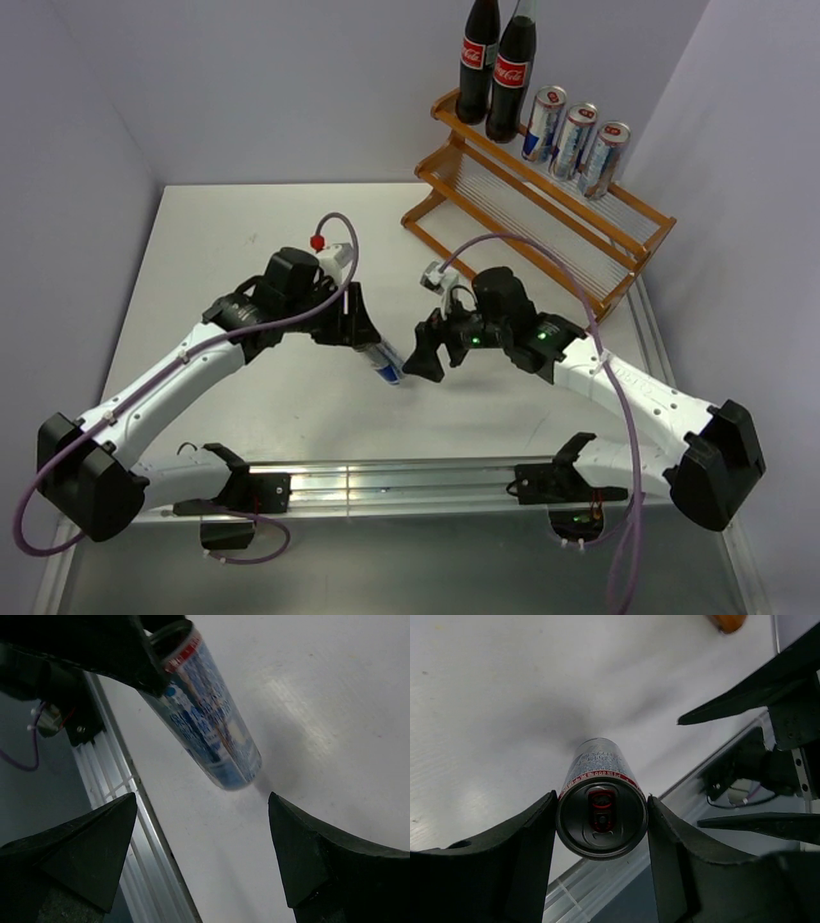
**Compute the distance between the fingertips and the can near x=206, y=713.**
57 millimetres.

